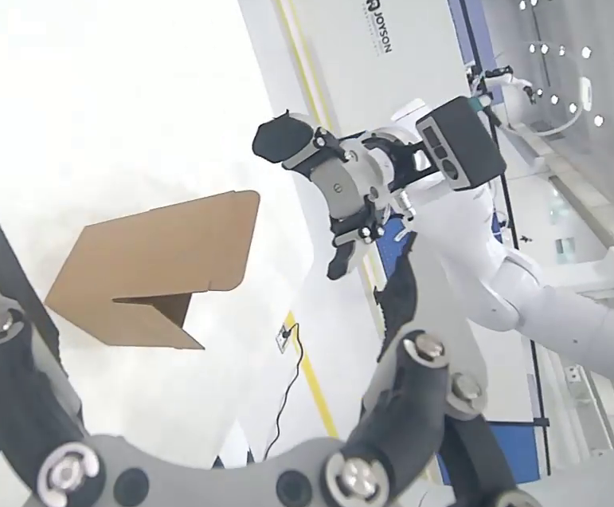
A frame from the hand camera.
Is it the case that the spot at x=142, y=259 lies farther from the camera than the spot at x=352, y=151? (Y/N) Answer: N.
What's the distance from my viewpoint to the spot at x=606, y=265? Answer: 508.5 cm.
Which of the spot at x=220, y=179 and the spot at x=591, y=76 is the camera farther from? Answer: The spot at x=591, y=76.
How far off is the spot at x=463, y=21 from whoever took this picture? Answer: 273.5 cm.
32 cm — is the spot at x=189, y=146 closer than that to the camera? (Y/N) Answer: N.
